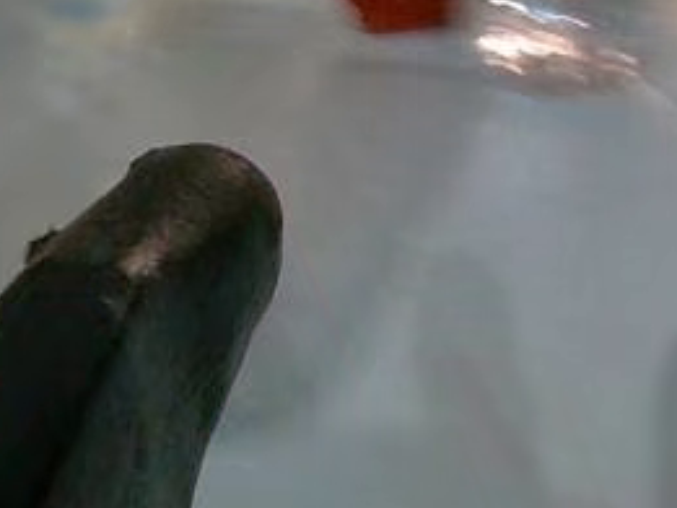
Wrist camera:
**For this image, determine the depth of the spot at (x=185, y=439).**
around 85 millimeters

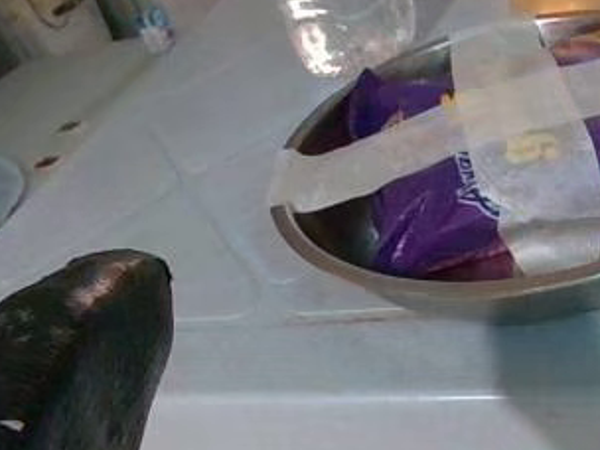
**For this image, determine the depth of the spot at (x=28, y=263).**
around 355 millimeters

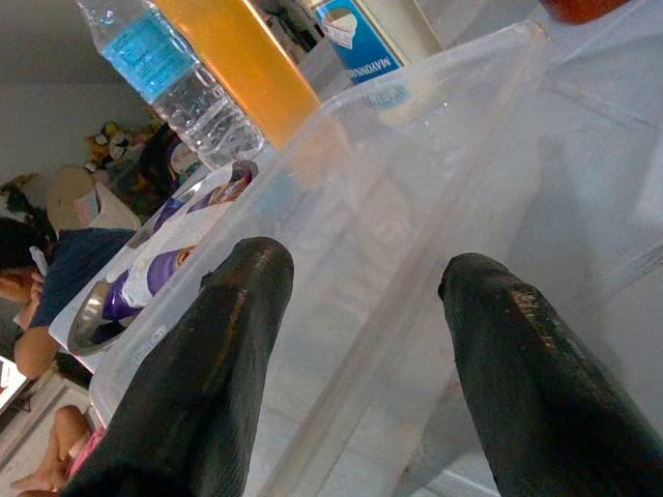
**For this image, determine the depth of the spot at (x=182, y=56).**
around 360 millimeters

